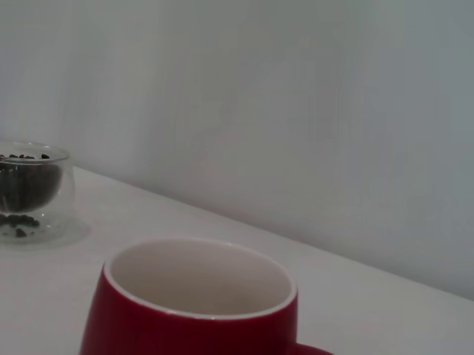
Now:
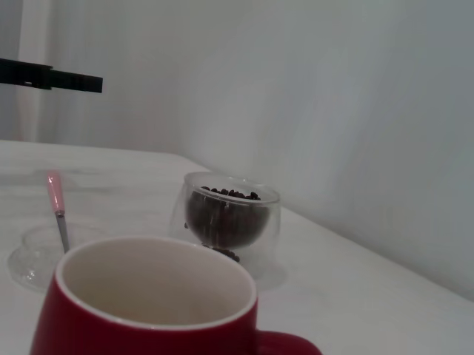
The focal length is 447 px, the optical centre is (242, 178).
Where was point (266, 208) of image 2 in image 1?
[57, 166]
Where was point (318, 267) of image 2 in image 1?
[125, 219]
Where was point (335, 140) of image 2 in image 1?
[135, 102]
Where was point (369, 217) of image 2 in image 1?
[174, 170]
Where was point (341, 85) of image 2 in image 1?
[133, 48]
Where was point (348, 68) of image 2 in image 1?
[136, 32]
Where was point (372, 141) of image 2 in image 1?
[167, 100]
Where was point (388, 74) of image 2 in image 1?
[171, 36]
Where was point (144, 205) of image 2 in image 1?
out of view
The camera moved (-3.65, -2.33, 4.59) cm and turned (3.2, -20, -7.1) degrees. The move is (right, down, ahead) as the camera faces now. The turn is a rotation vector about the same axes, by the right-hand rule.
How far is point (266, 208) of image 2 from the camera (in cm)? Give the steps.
In image 1: (57, 166)
Lens distortion: small
Without the rotation = (57, 166) rotated by (-3.2, 20, 7.1) degrees = (224, 179)
Shift in x = 224 − 266 = -42 px
Pixels from centre = 224 − 242 = -18 px
Depth = (focal length × move right − pixels from centre × move ahead) ÷ shift = (447 × (-3.65) − (-18) × 4.59) ÷ (-42) = (-1631.55 − (-82.62)) ÷ (-42) = -1548.93 ÷ (-42) = 36.9 cm
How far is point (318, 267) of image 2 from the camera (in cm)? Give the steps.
In image 1: (125, 219)
Lens distortion: small
Without the rotation = (125, 219) rotated by (-3.2, 20, 7.1) degrees = (278, 238)
Shift in x = 278 − 318 = -40 px
Pixels from centre = 278 − 242 = 36 px
Depth = (focal length × move right − pixels from centre × move ahead) ÷ shift = (447 × (-3.65) − 36 × 4.59) ÷ (-40) = (-1631.55 − 165.24) ÷ (-40) = -1796.79 ÷ (-40) = 44.9 cm
